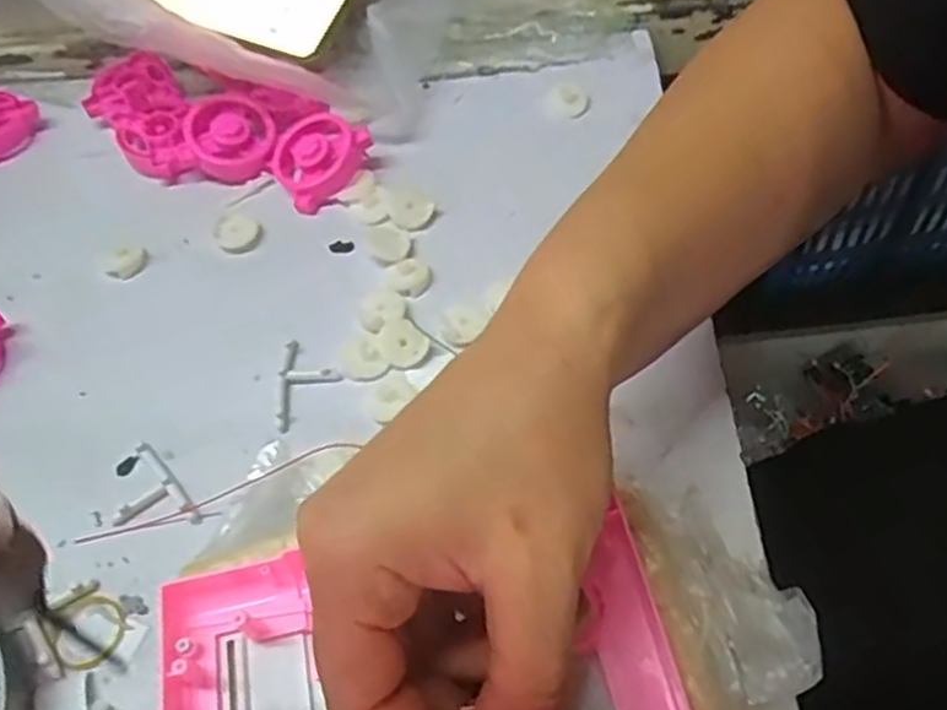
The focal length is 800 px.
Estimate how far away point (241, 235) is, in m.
0.416
